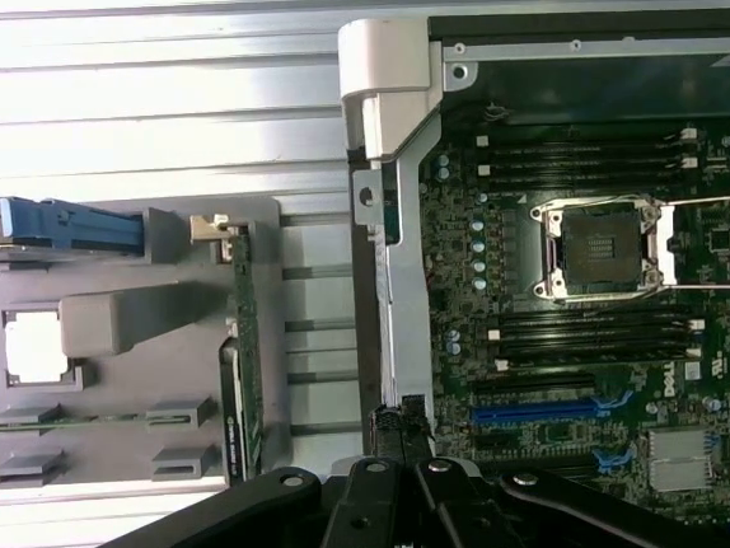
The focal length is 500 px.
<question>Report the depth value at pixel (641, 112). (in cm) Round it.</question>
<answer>34 cm</answer>
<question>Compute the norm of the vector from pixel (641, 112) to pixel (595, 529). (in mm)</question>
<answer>332 mm</answer>
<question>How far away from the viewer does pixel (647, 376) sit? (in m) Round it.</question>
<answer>0.36 m</answer>
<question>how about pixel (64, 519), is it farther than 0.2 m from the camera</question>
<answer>yes</answer>
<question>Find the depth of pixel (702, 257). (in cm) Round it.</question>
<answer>36 cm</answer>
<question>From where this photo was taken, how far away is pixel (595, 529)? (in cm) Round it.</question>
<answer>9 cm</answer>
